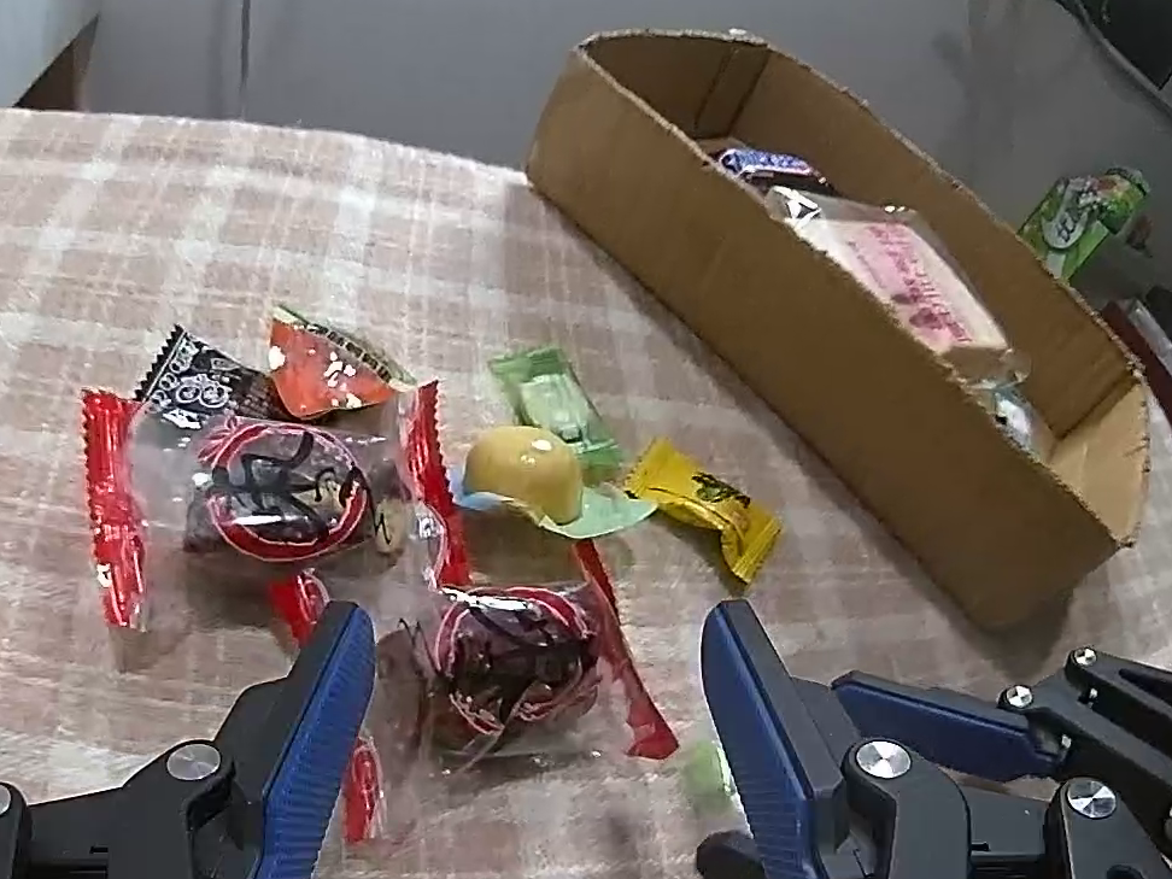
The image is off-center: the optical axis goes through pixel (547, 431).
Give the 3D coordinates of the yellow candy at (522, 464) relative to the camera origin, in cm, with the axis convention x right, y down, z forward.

(-0.4, 0.9, 16.8)

